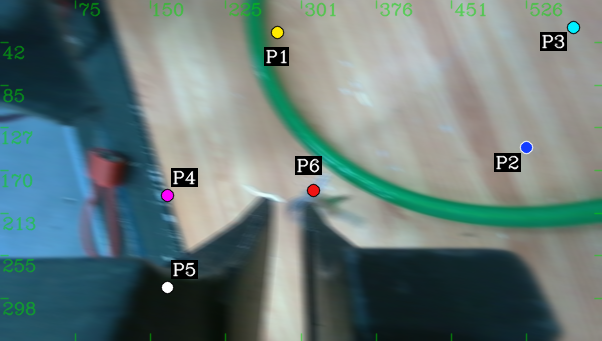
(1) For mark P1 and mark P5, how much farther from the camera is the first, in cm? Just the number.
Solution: 18.4
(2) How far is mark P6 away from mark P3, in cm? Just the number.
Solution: 16.8
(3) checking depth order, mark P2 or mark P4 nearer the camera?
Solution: mark P2
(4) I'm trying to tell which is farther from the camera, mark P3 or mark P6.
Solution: mark P6
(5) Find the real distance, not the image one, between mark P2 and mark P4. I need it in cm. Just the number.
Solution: 28.9
